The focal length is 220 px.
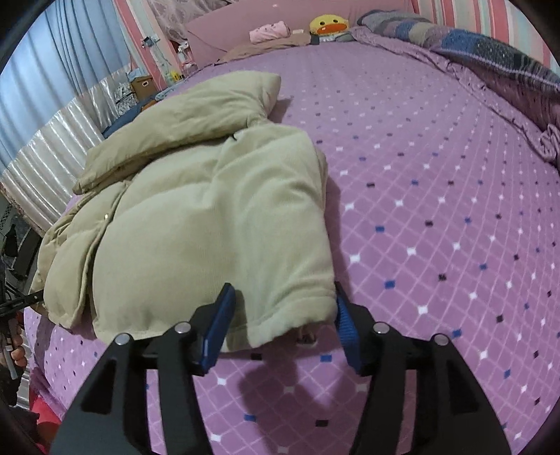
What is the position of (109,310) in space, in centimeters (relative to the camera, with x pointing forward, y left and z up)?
(13.5, 15.2, -7.1)

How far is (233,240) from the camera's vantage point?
0.475 ft

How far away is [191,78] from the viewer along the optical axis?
110.5 cm

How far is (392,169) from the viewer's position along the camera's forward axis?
0.666 ft

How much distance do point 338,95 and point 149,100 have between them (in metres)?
1.988

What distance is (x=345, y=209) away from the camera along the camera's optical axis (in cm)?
18.8

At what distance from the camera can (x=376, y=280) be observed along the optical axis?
14.2 cm

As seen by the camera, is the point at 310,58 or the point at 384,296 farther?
the point at 310,58

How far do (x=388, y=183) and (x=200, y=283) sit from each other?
190 mm

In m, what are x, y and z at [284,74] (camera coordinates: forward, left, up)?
(0.528, -0.011, 0.471)

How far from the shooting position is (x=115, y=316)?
132 mm

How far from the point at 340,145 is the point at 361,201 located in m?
0.099

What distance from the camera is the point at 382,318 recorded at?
12.5 centimetres

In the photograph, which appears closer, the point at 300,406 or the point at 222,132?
the point at 300,406

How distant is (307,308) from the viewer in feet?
0.320

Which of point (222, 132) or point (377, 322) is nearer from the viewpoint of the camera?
point (377, 322)

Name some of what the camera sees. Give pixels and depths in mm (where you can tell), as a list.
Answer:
- purple bedcover [437, 174]: 184 mm
- dark quilt [490, 52]
- jacket [196, 217]: 152 mm
- yellow duck plush [329, 25]

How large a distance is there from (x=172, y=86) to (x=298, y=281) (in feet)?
7.090
